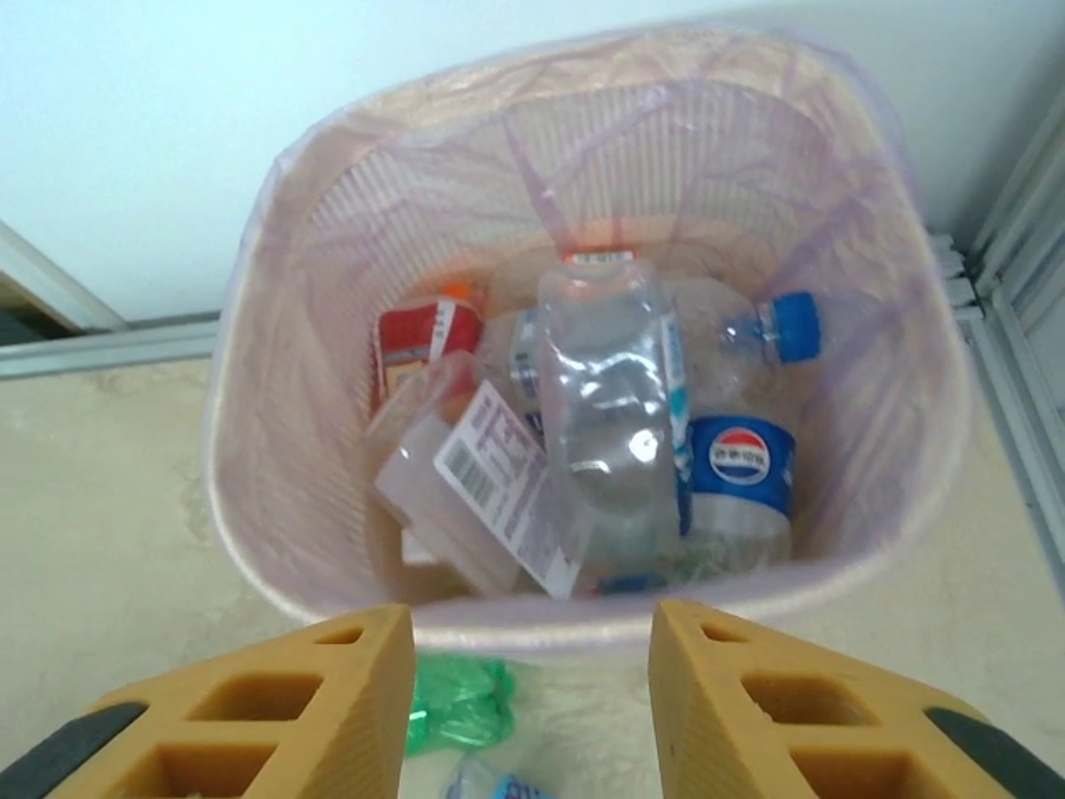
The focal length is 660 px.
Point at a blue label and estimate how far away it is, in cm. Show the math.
Position in the image: (744, 453)
Edges: (739, 496), (745, 417)
Apparent span = √((745 − 739)² + (496 − 417)²) = 79 px
Physical span ≈ 3.8 cm
Distance from the camera = focal length × physical span ÷ apparent span = 660 × 3.8 ÷ 79 = 31.7 cm
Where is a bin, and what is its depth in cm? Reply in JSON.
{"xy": [726, 153], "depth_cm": 31.6}
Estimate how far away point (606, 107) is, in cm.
31.0
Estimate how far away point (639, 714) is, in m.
0.430
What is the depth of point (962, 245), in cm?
59.2
